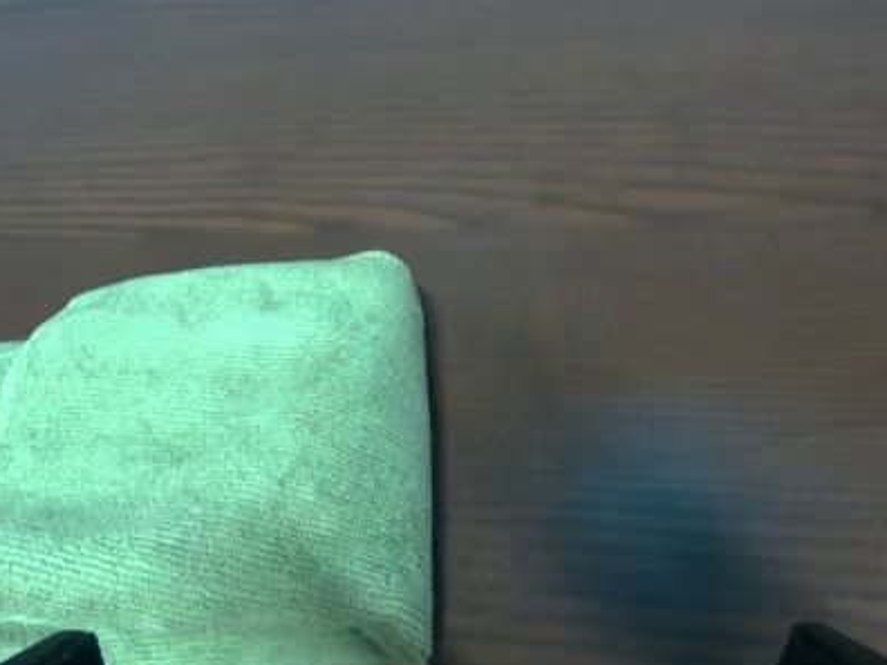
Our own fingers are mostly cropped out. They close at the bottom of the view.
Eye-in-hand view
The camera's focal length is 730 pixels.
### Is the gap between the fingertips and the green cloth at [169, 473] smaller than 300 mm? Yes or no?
Yes.

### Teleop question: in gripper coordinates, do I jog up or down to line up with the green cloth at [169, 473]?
Down.

